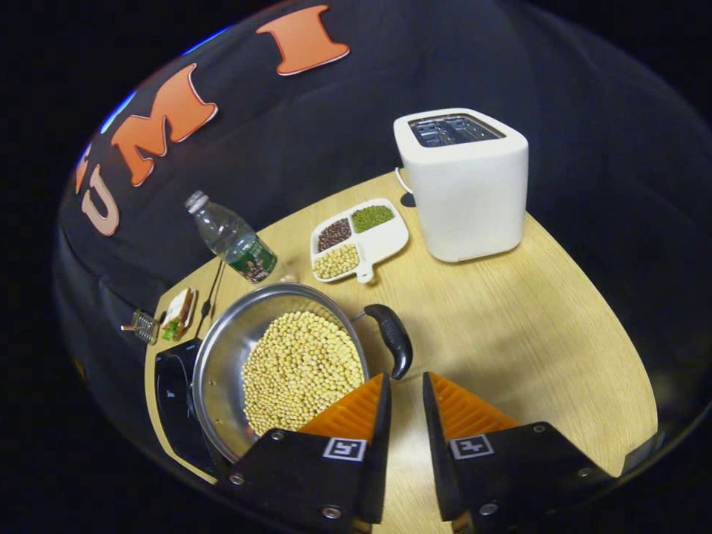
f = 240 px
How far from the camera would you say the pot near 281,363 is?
approx. 0.241 m
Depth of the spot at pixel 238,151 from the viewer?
approx. 0.449 m
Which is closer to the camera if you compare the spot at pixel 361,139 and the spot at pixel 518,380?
the spot at pixel 518,380
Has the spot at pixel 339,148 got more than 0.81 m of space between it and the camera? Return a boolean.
false
